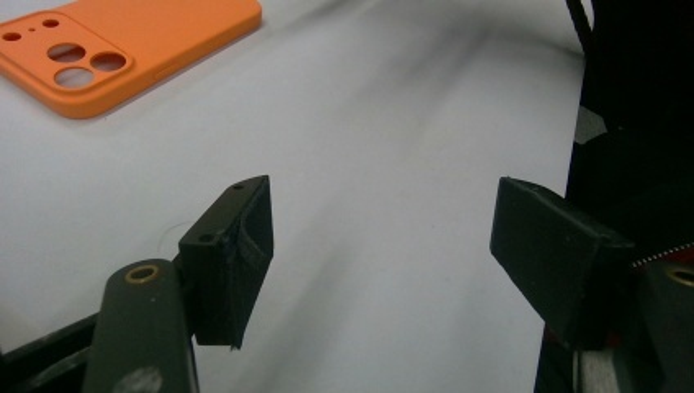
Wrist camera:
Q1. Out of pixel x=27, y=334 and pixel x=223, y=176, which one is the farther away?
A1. pixel x=223, y=176

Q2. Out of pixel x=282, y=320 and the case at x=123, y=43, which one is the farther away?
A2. the case at x=123, y=43

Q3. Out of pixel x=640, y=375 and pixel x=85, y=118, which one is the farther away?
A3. pixel x=85, y=118

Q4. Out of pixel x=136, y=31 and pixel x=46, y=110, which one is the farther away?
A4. pixel x=136, y=31

